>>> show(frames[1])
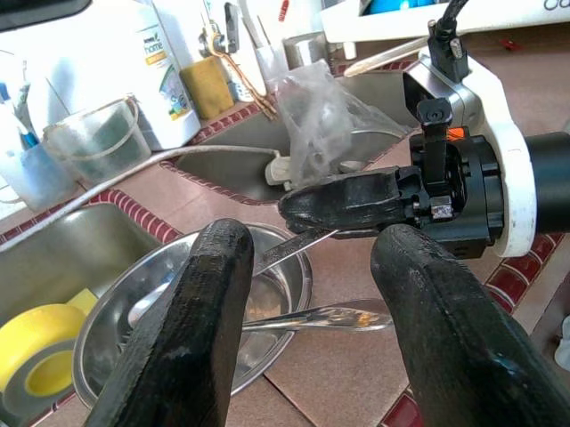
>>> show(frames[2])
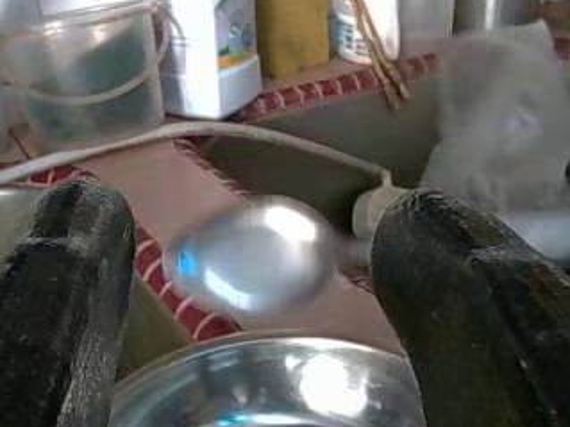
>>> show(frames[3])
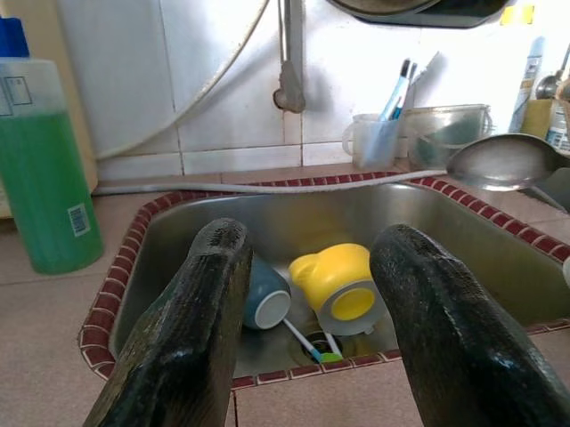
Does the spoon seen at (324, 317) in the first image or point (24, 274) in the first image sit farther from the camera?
point (24, 274) in the first image
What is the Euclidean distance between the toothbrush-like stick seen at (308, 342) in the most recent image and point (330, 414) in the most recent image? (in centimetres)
26.4
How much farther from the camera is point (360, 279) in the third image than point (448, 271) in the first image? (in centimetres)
34.6
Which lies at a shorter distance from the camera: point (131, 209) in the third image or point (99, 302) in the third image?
point (99, 302) in the third image
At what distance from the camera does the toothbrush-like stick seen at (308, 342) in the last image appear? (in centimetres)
43.7
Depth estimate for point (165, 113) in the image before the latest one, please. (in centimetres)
55.0
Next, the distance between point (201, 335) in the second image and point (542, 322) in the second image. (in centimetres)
25.6
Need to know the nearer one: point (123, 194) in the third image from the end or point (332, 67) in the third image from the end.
point (123, 194) in the third image from the end
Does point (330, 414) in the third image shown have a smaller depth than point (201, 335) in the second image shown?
Yes
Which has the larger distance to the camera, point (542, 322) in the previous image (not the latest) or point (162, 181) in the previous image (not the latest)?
point (162, 181) in the previous image (not the latest)
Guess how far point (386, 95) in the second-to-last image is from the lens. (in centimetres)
63.2
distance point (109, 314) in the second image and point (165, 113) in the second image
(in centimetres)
47.8
